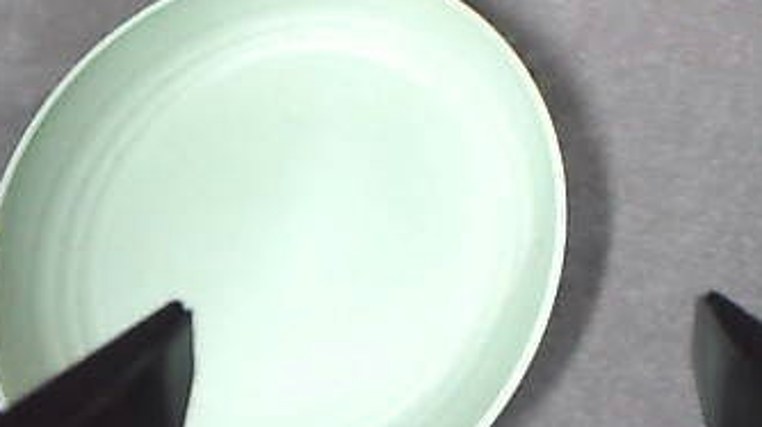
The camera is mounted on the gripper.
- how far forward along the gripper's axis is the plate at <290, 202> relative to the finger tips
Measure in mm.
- About 218mm, forward only.
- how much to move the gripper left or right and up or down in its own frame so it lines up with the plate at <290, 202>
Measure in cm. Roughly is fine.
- It's 5cm left and 10cm down.
